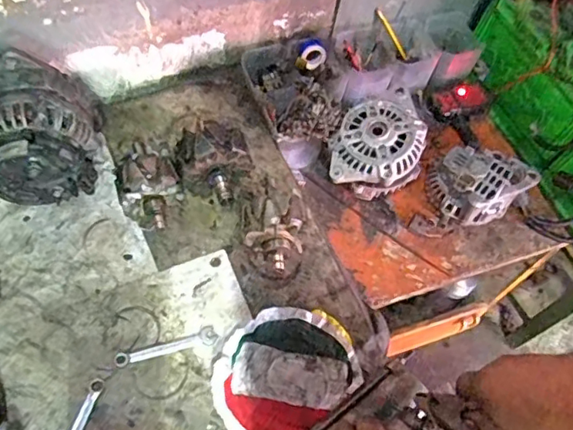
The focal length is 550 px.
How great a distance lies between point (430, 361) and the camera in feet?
4.314

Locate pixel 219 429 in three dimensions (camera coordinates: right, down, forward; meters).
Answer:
(-0.080, 0.256, 0.657)

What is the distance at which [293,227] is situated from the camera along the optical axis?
2.361 ft

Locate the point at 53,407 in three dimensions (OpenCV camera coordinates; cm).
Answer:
(-27.7, 22.8, 65.3)

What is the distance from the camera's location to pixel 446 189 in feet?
2.992

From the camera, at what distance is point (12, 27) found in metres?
0.735

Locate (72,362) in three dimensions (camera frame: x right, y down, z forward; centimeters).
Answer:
(-26.4, 18.2, 67.8)

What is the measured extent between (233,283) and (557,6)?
79.9 cm

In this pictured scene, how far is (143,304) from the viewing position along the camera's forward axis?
28.46 inches

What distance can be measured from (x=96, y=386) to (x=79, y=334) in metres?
0.072

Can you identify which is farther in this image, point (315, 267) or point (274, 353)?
point (315, 267)

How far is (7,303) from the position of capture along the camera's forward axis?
705 mm

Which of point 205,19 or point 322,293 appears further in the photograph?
point 205,19

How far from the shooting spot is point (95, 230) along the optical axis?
77.1 centimetres

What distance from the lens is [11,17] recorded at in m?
0.723

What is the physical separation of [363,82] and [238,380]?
0.549 m

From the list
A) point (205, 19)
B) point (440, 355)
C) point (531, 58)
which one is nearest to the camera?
point (205, 19)

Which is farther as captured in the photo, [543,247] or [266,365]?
[543,247]

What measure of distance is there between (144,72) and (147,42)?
59mm

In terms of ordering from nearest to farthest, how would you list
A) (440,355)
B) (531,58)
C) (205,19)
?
(205,19) → (531,58) → (440,355)

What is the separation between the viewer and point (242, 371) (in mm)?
688

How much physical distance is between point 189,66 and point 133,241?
1.103ft

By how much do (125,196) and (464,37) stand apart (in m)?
0.731
